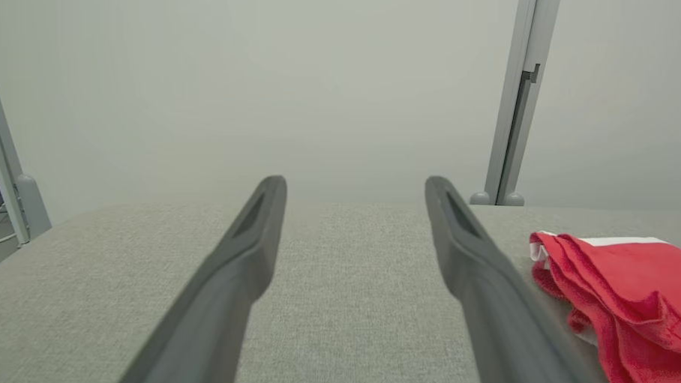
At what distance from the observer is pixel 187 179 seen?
80.0cm

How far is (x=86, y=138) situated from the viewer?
0.77 metres

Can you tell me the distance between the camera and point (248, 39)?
65.3 cm

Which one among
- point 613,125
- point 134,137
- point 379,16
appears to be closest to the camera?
point 379,16

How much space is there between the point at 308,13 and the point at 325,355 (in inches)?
22.00

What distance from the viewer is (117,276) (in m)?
0.35

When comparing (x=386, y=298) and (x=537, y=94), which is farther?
(x=537, y=94)

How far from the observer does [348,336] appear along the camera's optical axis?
0.27 m

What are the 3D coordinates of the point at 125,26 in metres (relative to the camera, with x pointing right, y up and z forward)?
(-0.386, 0.296, 0.660)

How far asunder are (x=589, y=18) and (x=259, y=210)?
736 millimetres

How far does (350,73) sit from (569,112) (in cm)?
42.6

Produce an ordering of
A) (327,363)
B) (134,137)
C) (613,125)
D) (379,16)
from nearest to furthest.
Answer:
(327,363), (379,16), (613,125), (134,137)

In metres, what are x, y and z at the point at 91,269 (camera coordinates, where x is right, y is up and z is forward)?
(-0.228, -0.071, 0.357)

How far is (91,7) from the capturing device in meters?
0.65

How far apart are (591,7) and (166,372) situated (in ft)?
2.53

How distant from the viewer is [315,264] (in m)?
0.35

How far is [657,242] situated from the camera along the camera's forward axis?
0.30 m

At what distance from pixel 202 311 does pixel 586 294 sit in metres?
0.26

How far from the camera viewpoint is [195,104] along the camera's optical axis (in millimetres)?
720

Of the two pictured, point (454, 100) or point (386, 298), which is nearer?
point (386, 298)

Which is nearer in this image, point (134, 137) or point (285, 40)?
point (285, 40)

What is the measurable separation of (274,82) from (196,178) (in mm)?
274

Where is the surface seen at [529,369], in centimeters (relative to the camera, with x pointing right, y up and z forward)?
(2.9, -2.8, 5.7)
